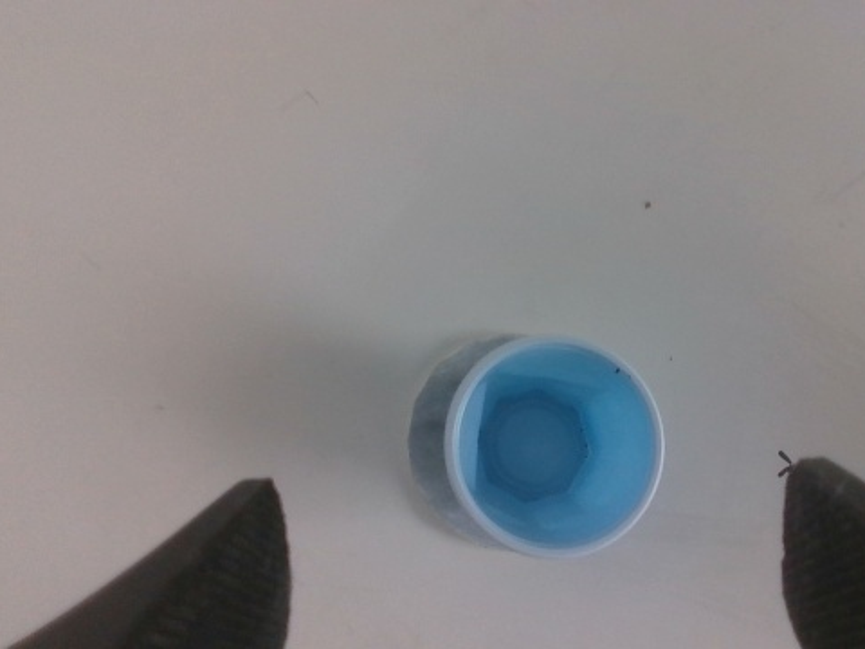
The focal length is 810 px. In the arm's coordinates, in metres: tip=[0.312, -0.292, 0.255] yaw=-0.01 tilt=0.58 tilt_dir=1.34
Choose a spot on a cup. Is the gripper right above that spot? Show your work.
Cup: at (543, 442)
Spot straight below the gripper: (458, 510)
Gap right in the image ≈ 0.036 m
Gap up in the image ≈ 0.026 m
Image right, in the arm's axes = (cos(yaw), sin(yaw)) = (cos(-0.01), sin(-0.01)) = (1.000, -0.010)
Image up, in the arm's axes = (-sin(yaw), cos(yaw)) = (0.010, 1.000)
Move = gap right * image right + gap up * image up = 0.036 * (1.000, -0.010) + 0.026 * (0.010, 1.000) = (0.036, 0.026) m
New position = tip + move = (0.312, -0.292) + (0.036, 0.026) = (0.348, -0.266) m
Distance to move = sqrt(0.036^2 + 0.026^2) = 0.044 m
Lined up (within 0.02 m)? 0.044 >= 0.02, so no
